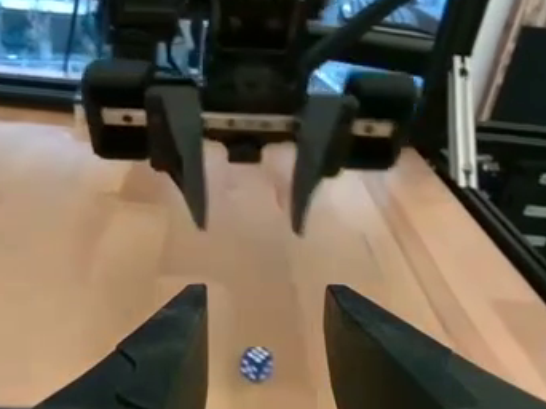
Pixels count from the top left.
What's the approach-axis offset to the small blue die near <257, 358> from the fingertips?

15.8 cm

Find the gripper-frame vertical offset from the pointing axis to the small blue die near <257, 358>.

down 12.4 cm

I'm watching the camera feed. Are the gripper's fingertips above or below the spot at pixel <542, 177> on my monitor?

below

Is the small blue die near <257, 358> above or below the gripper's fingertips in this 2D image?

below

